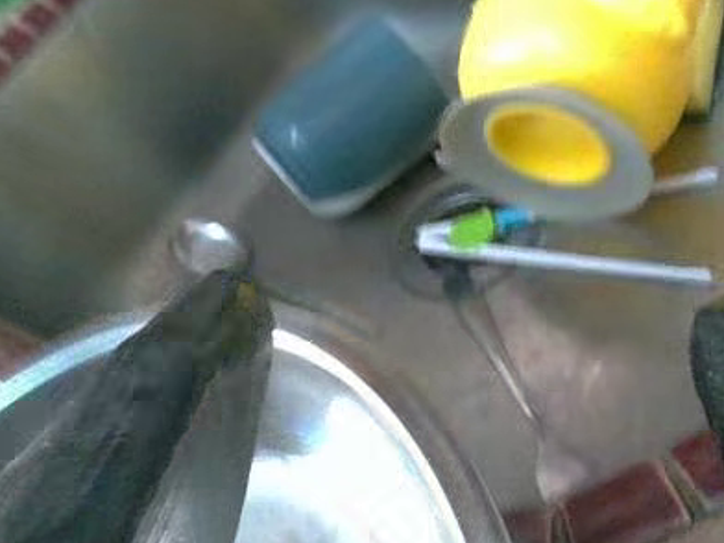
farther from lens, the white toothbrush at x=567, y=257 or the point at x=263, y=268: point at x=263, y=268
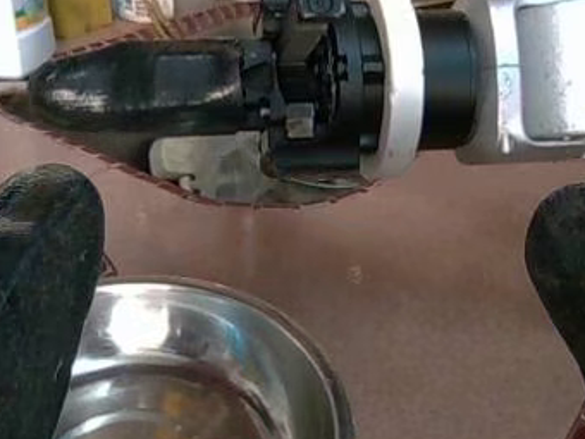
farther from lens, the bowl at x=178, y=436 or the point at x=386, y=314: point at x=386, y=314
